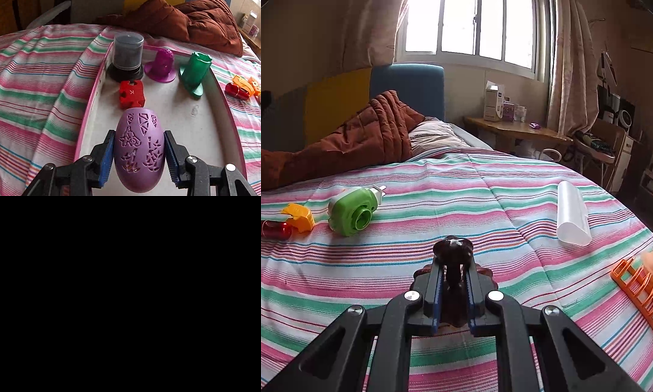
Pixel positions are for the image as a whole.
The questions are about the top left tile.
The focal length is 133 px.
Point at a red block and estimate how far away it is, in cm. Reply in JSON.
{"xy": [132, 96], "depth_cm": 16.9}
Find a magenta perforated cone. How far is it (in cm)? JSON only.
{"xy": [162, 66], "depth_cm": 20.8}
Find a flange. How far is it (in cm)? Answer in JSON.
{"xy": [196, 73], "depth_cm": 19.7}
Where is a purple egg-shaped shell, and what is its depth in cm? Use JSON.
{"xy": [139, 149], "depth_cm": 8.9}
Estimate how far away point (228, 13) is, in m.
0.398
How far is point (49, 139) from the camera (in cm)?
12.9
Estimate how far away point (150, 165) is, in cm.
8.4
